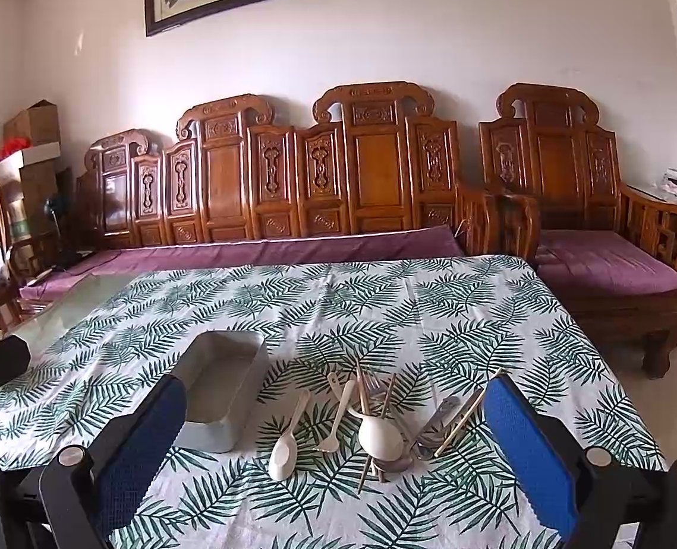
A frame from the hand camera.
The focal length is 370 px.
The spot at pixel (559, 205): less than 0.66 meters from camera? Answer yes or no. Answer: no
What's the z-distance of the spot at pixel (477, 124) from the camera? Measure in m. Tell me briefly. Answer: Looking through the camera, the spot at pixel (477, 124) is about 1.427 meters away.
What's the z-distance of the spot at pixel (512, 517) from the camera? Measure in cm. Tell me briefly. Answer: The depth of the spot at pixel (512, 517) is 27.5 centimeters.
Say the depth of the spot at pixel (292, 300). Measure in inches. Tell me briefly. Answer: The camera sees the spot at pixel (292, 300) at a depth of 30.5 inches.
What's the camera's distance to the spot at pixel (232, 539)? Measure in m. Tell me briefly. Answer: In camera coordinates, the spot at pixel (232, 539) has a depth of 0.284 meters.
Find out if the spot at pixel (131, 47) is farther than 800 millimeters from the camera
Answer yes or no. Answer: yes
